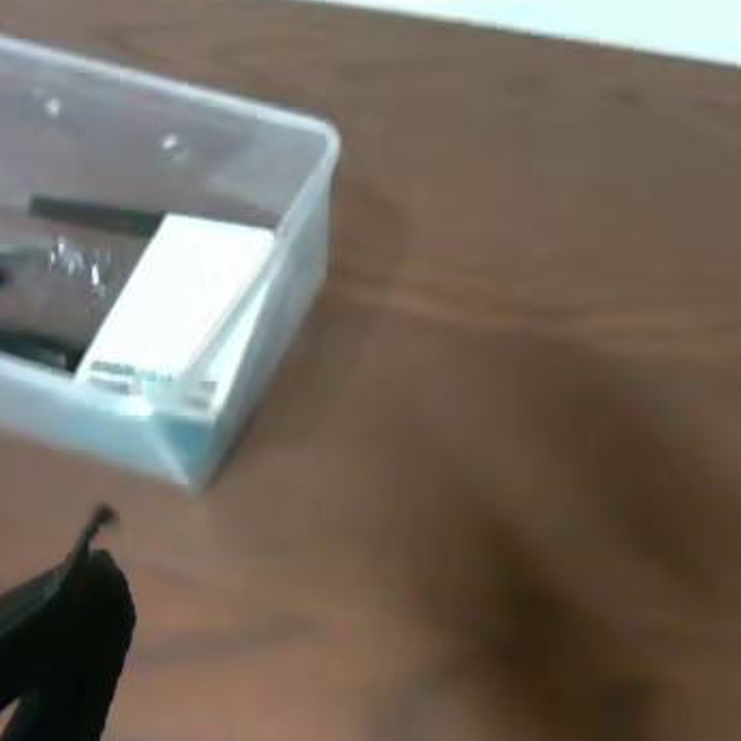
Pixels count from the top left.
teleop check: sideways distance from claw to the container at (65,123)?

22.9 cm to the left.

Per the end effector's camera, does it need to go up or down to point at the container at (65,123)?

Up.

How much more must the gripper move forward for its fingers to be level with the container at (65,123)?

34.6 cm.

